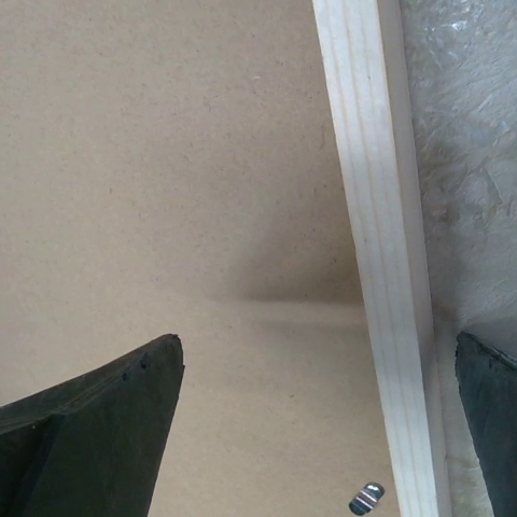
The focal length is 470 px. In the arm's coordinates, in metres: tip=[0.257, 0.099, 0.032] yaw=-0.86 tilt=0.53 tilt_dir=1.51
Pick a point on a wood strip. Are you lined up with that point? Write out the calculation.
Wood strip: pixel (361, 42)
Where the gripper would land: (334, 324)
Error right in the picture ~ 0.008 m
Error up in the picture ~ 0.088 m
Picture right, in the arm's axes = (cos(yaw), sin(yaw)) = (cos(-0.86), sin(-0.86)) = (0.652, -0.758)
Picture up, in the arm's axes = (-sin(yaw), cos(yaw)) = (0.758, 0.652)
Move = error right * picture right + error up * picture up = 0.008 * (0.652, -0.758) + 0.088 * (0.758, 0.652) = (0.072, 0.051) m
New position = tip + move = (0.257, 0.099) + (0.072, 0.051) = (0.329, 0.150) m
Distance to move = sqrt(0.072**2 + 0.051**2) = 0.088 m
Lined up (within 0.02 m)? 0.088 >= 0.02, so no
